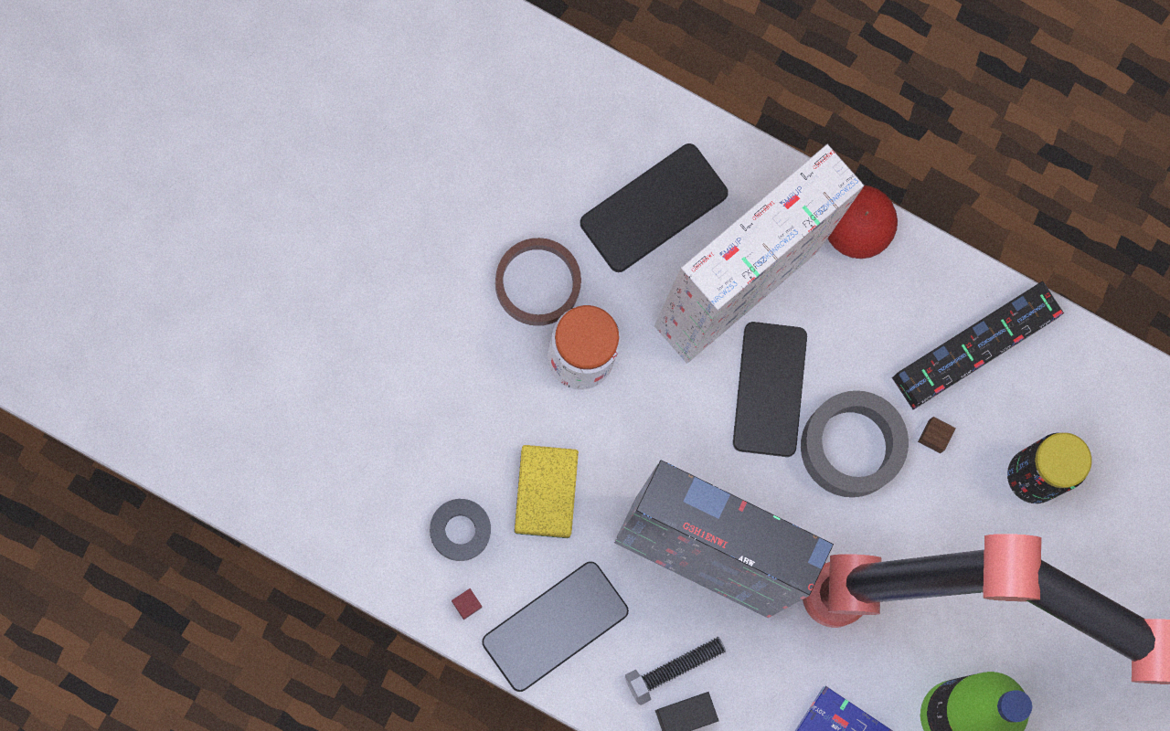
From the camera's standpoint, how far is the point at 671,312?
272.0 centimetres

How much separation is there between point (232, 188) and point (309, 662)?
2.601 ft

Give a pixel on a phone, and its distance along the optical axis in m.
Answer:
(654, 207), 2.864 m

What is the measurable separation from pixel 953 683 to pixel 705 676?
0.272 meters

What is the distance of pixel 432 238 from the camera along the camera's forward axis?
9.361ft

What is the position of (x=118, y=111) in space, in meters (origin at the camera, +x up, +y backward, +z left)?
(0.276, -2.857, 0.506)

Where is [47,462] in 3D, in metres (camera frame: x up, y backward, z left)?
(-0.126, -3.419, 0.698)

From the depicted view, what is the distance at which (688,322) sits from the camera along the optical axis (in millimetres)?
2683

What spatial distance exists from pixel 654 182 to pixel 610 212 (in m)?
0.060

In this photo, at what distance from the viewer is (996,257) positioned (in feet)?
11.589

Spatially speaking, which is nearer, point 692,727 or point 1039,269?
point 692,727

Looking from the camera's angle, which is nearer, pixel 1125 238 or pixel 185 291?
pixel 185 291

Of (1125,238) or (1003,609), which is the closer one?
(1003,609)

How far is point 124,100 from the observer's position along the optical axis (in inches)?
112.57

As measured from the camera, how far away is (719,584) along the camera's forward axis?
272.4 centimetres

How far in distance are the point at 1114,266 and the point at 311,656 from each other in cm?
118.8

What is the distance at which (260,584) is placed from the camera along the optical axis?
3.409 m

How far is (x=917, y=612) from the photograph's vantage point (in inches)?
110.88
